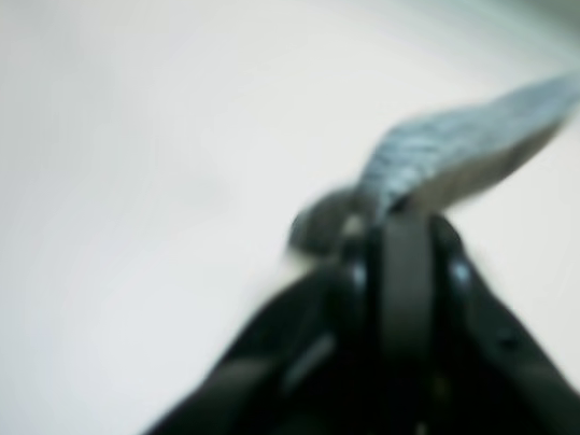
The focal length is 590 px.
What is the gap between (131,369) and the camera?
215 mm

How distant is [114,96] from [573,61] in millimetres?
364

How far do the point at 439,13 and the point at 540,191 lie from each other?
16.4cm

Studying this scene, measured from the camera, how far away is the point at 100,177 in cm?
26.3

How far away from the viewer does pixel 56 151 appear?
26.4 centimetres

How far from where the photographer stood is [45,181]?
25.3 centimetres

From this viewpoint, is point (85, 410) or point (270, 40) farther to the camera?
point (270, 40)

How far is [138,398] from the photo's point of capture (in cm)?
20.9

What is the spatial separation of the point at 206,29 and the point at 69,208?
0.143 m

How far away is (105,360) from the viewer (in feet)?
0.703

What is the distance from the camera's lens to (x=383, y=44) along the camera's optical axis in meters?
0.393

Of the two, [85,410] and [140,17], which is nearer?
[85,410]

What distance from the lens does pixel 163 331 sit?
22.7cm

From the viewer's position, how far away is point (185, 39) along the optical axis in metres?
0.333

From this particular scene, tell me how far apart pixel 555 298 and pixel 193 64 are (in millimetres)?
230

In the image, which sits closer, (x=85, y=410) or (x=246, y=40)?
(x=85, y=410)

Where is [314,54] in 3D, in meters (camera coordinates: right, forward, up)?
(0.017, 0.362, 0.095)

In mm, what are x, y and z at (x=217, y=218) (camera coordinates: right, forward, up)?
(-30, 269, -1)

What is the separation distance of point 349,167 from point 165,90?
0.317 ft

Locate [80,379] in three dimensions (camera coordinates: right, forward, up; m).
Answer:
(-0.070, 0.208, -0.056)

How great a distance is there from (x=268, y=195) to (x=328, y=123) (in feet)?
0.223
